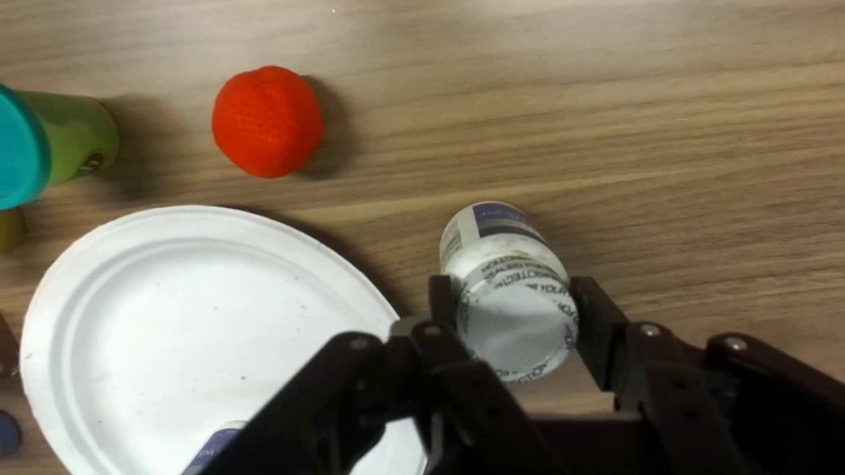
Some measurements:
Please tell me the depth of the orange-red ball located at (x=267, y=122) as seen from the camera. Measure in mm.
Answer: 184
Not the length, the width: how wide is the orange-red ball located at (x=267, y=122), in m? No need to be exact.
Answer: 0.04
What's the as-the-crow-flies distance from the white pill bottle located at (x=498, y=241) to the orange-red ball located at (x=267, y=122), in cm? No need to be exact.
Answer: 10
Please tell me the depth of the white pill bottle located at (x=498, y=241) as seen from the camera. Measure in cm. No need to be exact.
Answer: 17
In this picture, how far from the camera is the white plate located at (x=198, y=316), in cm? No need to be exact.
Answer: 26
